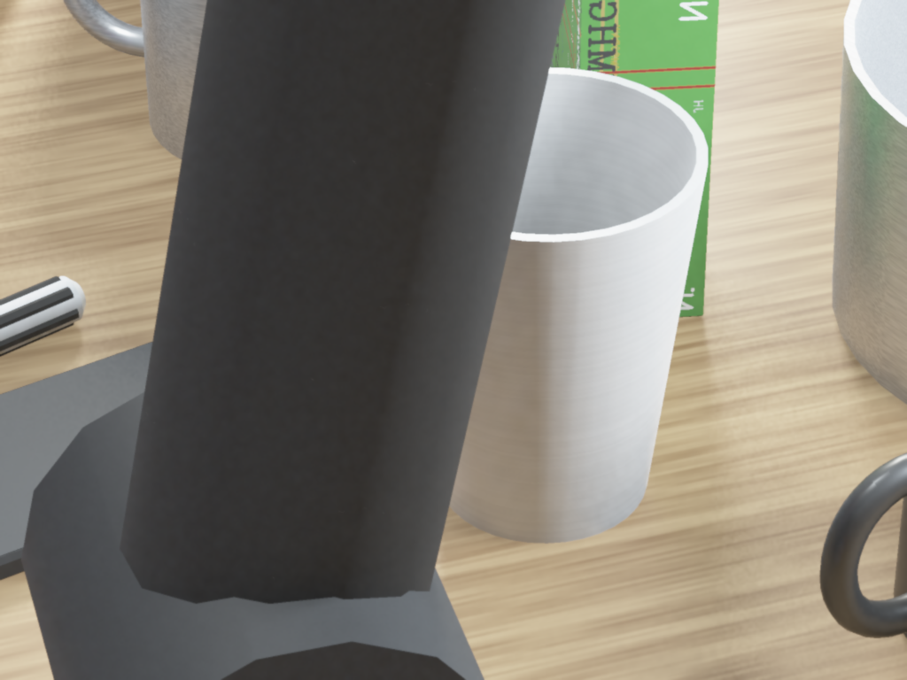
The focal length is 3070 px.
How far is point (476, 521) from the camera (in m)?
0.874
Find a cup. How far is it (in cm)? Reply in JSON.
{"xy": [584, 313], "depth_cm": 81.2}
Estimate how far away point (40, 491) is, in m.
0.712
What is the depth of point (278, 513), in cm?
63.3
